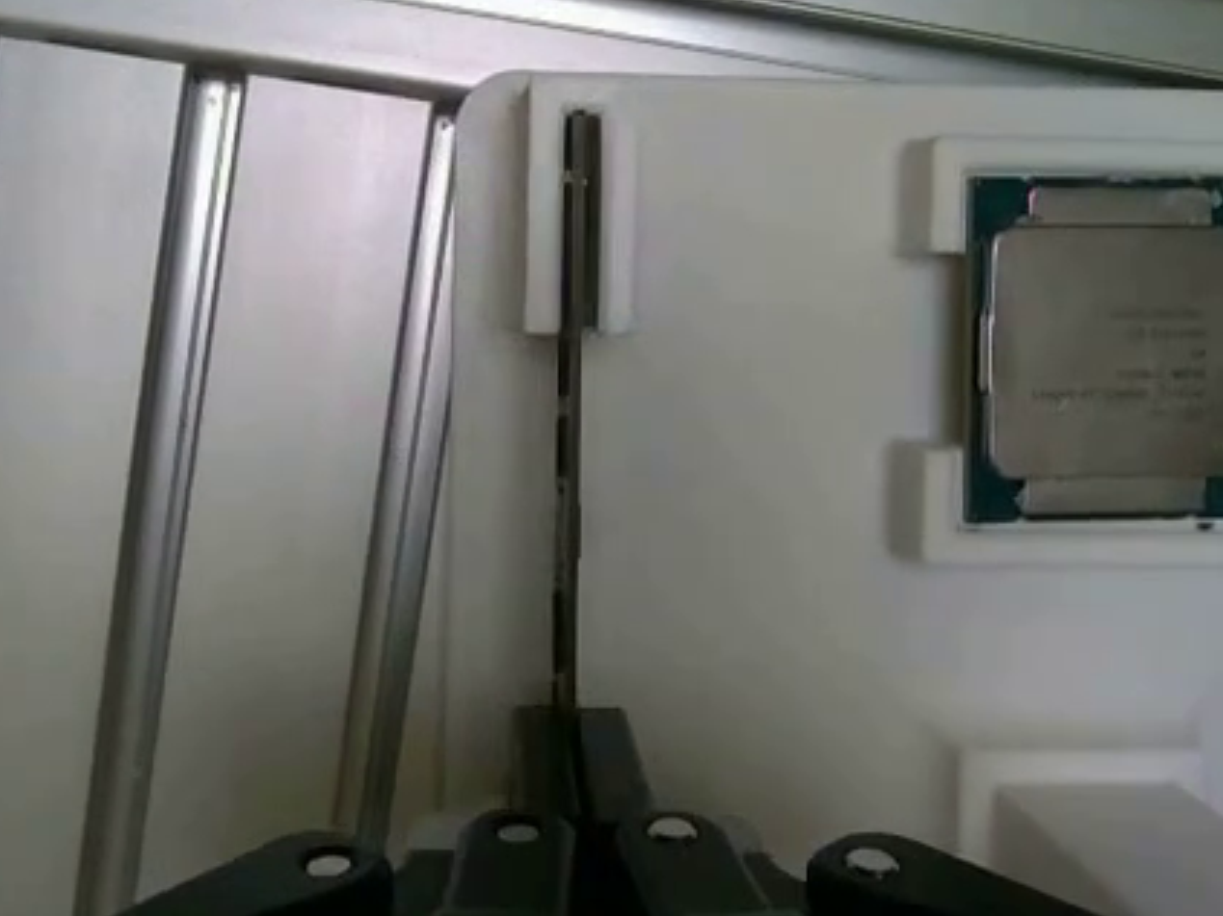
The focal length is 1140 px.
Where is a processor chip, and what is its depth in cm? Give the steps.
Position in the image: (1114, 368)
Endpoints: (1114, 180), (1114, 515)
Size in the image = 515 - 180 = 335 px
True size ~ 5.1 cm
Distance = focal length * true size / size in the image = 1140 * 5.1 / 335 = 17.4 cm
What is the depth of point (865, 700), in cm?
18.0
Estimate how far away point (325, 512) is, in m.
0.184
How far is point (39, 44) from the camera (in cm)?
17.9
